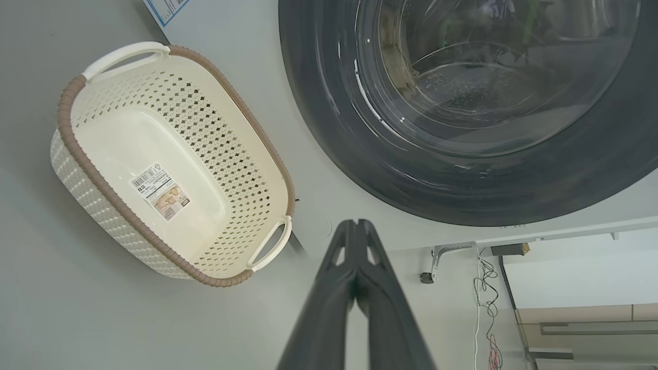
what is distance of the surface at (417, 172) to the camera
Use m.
It's roughly 0.418 meters from the lens.
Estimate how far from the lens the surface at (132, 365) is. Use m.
Around 0.401 meters.
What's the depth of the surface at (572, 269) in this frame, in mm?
It's about 2776 millimeters away.
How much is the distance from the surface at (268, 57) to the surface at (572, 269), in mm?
Just about 3595 millimeters.
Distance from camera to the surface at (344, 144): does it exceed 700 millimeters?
Nope
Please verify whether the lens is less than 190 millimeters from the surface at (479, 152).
Nope
